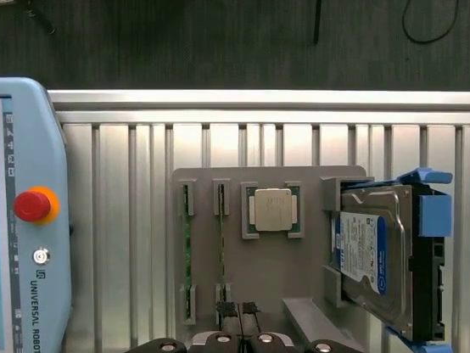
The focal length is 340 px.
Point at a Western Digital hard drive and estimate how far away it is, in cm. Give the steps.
Pixel: (388, 262)
Endpoints: (387, 185), (388, 327)
Span in the image = sqrt((388 - 387)^2 + (327 - 185)^2) = 142 px
Actual span ≈ 10.1 cm
Depth = focal length * actual span / span in the image = 340 * 10.1 / 142 = 24.2 cm
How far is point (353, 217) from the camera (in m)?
0.296
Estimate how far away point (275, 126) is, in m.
0.364
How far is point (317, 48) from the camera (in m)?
1.225
